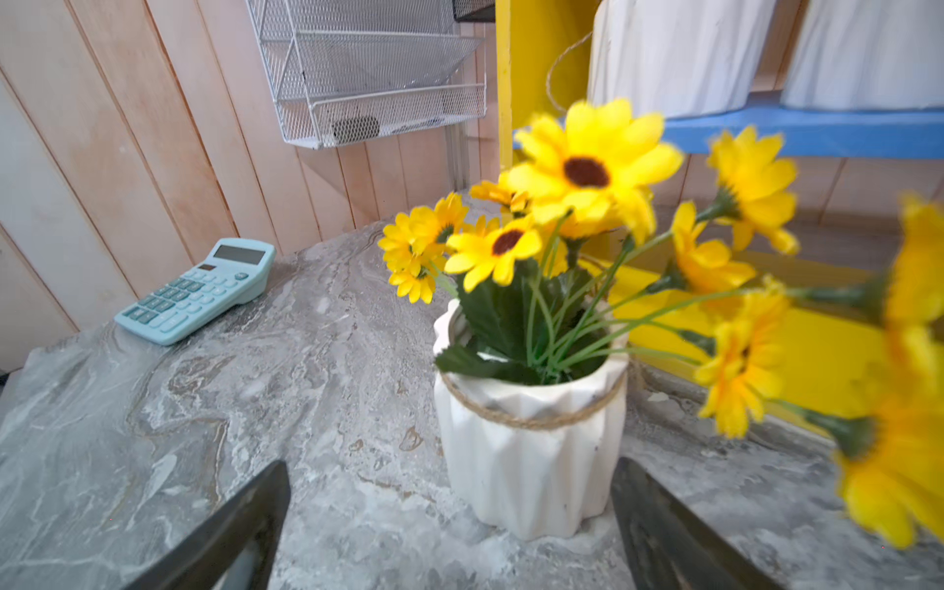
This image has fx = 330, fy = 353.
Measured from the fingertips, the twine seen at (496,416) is 0.034 m away.
